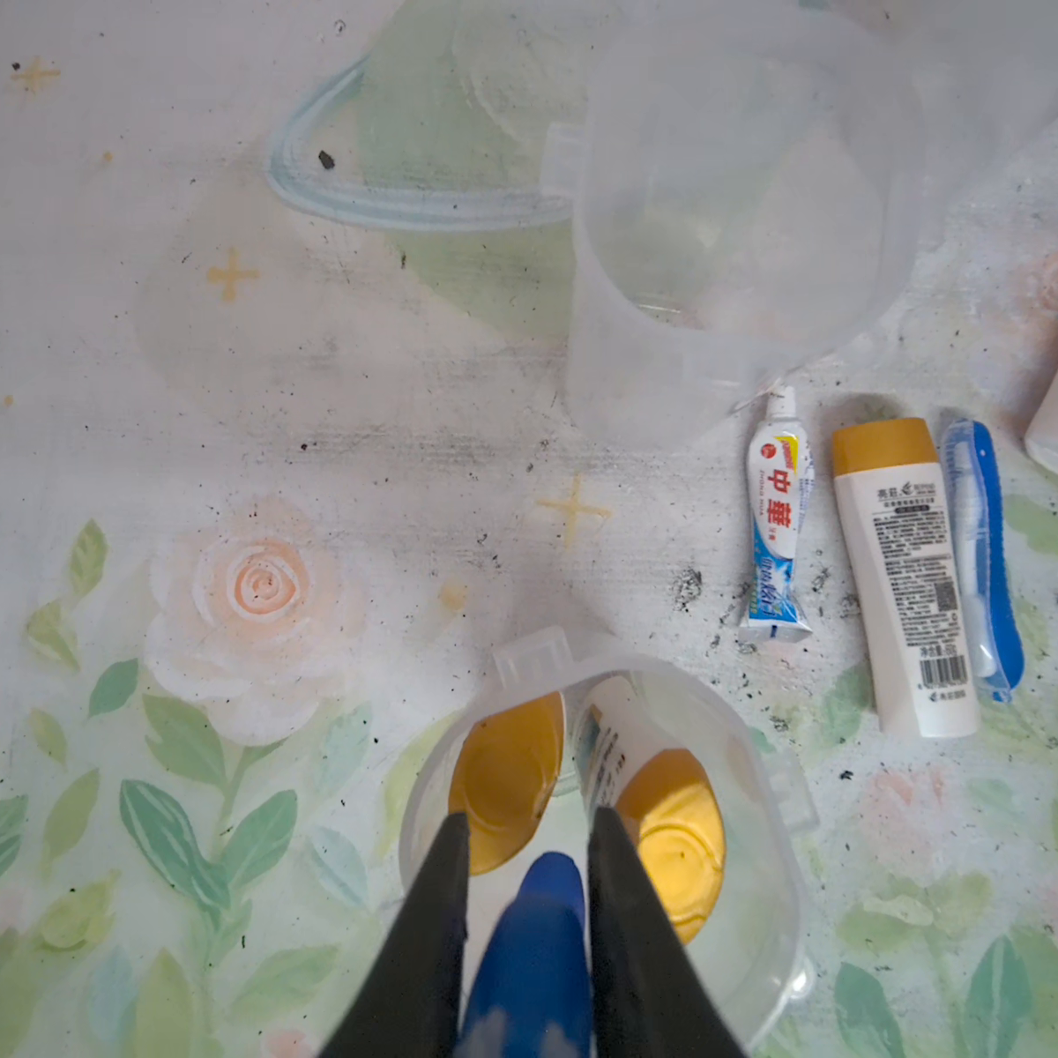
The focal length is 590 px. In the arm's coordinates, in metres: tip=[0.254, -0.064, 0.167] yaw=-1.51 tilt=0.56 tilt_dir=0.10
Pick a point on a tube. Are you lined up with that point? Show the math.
Tube: pixel (776, 521)
Spot straight below the gripper: (541, 771)
Error right in the image ~ 0.095 m
Error up in the image ~ 0.060 m
Image right, in the arm's axes = (cos(yaw), sin(yaw)) = (cos(-1.51), sin(-1.51)) = (0.061, -0.998)
Image up, in the arm's axes = (-sin(yaw), cos(yaw)) = (0.998, 0.061)
Move = error right * image right + error up * image up = 0.095 * (0.061, -0.998) + 0.060 * (0.998, 0.061) = (0.066, -0.091) m
New position = tip + move = (0.254, -0.064) + (0.066, -0.091) = (0.320, -0.155) m
Length of the move = sqrt(0.066**2 + (-0.091)**2) = 0.112 m
Lined up (within 0.02 m)? 0.112 >= 0.02, so no
